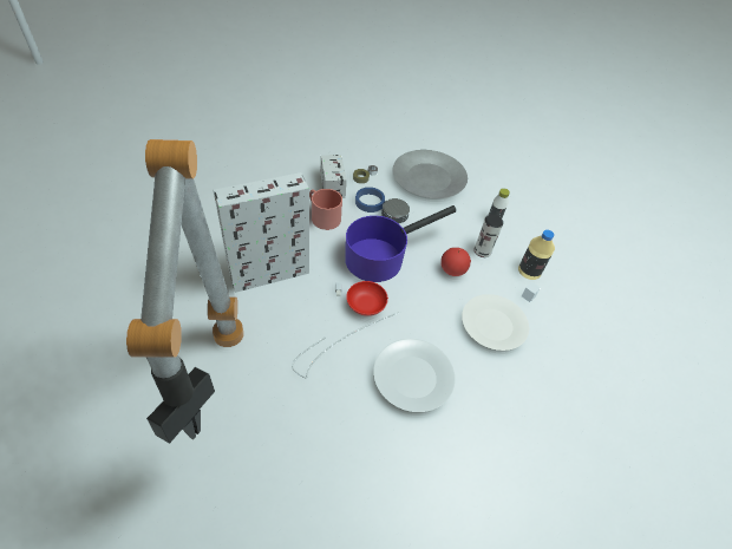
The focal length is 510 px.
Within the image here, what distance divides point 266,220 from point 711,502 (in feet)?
3.82

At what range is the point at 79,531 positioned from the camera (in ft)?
3.17

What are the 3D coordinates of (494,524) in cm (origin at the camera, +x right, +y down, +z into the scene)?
(26.0, 50.8, 103.6)

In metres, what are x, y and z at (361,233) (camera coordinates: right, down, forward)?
(-0.012, -0.121, 1.483)

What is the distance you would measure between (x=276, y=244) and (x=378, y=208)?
0.43 meters

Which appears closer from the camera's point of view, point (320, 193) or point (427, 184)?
point (320, 193)

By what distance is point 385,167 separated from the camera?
1.74 metres

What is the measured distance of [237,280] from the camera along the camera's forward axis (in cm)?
131.9

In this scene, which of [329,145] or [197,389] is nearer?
[197,389]

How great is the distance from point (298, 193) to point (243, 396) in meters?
0.48

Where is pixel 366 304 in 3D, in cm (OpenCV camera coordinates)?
(0.1, 7.9, 135.9)

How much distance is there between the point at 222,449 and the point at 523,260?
3.063 feet

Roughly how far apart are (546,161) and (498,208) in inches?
17.43

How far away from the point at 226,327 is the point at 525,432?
0.74 metres

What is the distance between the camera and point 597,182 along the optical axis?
1.78 metres

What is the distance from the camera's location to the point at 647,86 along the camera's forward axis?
2.25 meters

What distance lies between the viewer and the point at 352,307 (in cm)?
131.5

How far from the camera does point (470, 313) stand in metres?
1.36

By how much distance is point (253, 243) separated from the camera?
1241 mm

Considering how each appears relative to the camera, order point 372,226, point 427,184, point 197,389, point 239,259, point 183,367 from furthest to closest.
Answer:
1. point 427,184
2. point 372,226
3. point 239,259
4. point 197,389
5. point 183,367

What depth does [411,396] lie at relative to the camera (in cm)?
119.8

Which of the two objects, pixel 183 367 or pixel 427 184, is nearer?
pixel 183 367

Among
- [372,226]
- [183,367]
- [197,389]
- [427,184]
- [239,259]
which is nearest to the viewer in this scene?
[183,367]
